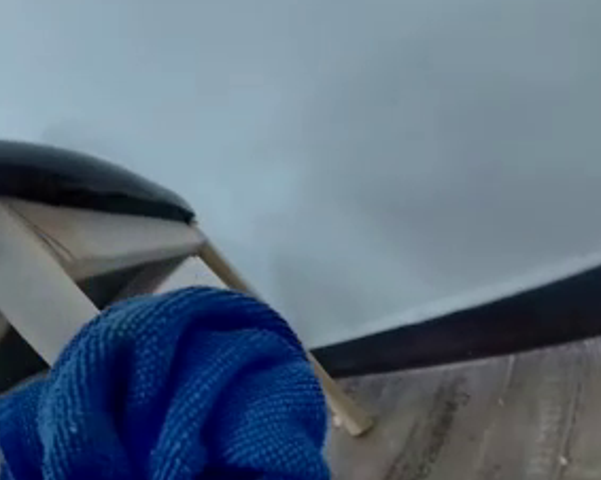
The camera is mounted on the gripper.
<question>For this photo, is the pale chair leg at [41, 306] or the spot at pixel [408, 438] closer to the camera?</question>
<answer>the pale chair leg at [41, 306]</answer>
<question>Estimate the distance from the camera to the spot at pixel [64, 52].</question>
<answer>0.503 m</answer>
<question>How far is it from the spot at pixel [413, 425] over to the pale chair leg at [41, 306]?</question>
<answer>0.457 m</answer>
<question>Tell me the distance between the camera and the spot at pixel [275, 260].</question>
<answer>0.571 m</answer>
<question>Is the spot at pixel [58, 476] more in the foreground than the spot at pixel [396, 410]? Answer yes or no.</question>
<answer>yes</answer>
